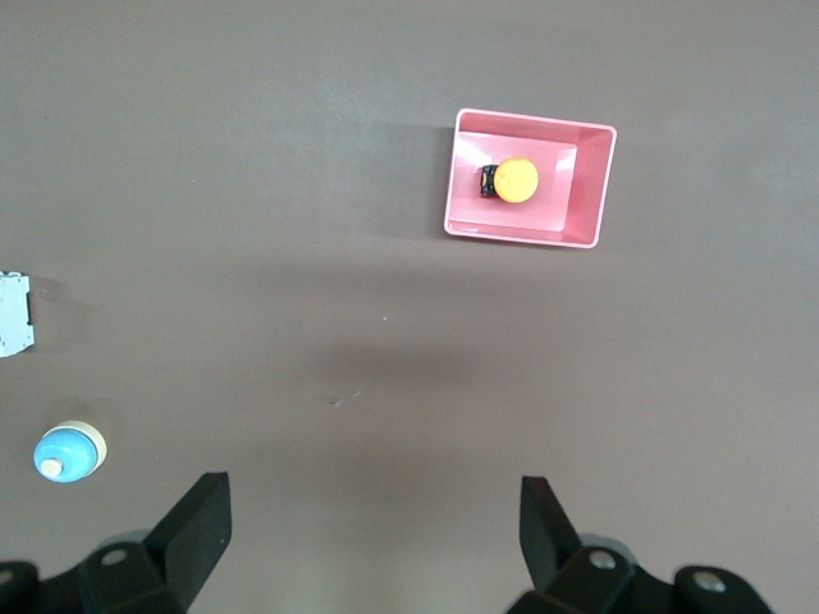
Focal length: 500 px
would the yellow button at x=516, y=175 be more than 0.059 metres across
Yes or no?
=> No.
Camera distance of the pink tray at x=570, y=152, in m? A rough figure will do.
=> Approximately 0.50 metres.
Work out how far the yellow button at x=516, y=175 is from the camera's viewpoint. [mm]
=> Approximately 428 millimetres.
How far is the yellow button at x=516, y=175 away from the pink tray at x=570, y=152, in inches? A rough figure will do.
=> Approximately 4 inches.
